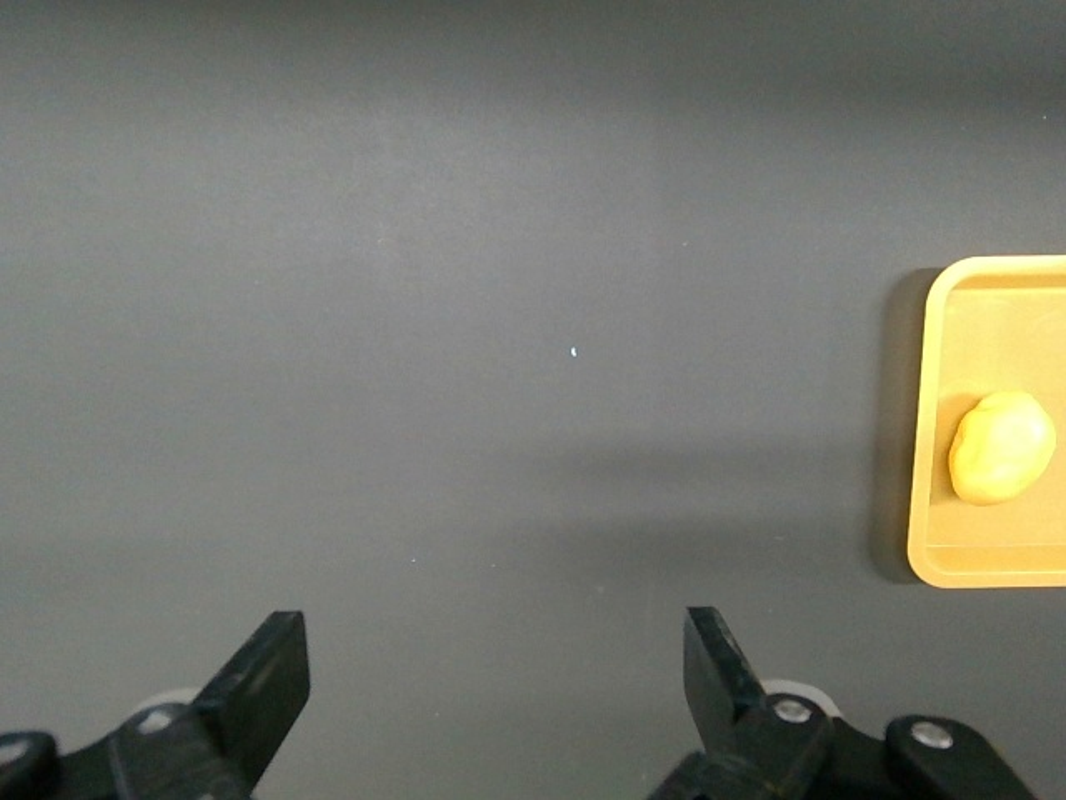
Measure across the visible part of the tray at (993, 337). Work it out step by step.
Actual size ≈ 26.2 cm
Opposite edges: (986, 257), (986, 585)
Size in the image = 585 − 257 = 328 px
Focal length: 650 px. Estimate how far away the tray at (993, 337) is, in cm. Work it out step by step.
Distance from the camera = focal length × actual size ÷ size in the image = 650 × 26.2 ÷ 328 = 51.9 cm
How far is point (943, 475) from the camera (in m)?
0.53
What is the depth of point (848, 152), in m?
0.49
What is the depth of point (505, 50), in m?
0.48
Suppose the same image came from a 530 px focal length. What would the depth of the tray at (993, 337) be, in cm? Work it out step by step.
Distance from the camera = focal length × actual size ÷ size in the image = 530 × 26.2 ÷ 328 = 42.3 cm
